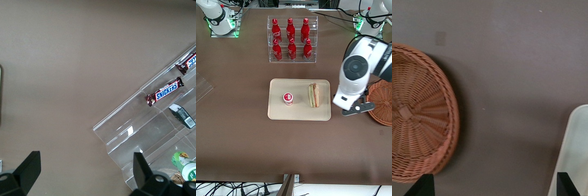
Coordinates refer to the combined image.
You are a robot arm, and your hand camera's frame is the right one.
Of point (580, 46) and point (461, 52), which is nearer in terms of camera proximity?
point (580, 46)

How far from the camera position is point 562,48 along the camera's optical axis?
14.81 inches

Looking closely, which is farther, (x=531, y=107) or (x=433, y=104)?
(x=433, y=104)

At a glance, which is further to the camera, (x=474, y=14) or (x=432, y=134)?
(x=432, y=134)

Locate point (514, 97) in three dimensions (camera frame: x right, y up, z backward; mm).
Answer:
(49, 1, -417)

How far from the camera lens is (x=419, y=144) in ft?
1.593

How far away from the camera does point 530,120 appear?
0.411 m

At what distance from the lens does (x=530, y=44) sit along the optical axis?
0.395 meters

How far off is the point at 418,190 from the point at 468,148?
34.2cm

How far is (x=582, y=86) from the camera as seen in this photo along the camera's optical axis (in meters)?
0.371

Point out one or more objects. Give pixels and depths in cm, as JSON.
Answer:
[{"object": "reddish-brown wicker basket", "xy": [398, 113], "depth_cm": 49.9}]

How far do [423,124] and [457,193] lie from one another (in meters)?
0.177

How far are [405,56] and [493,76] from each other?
18.9 centimetres

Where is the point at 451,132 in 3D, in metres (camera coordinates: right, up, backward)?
(-0.072, -0.066, -0.406)

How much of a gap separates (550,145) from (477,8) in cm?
31.0

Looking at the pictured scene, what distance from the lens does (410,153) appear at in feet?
1.641

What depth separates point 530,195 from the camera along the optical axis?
42.9 centimetres

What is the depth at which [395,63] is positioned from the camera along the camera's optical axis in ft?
1.598
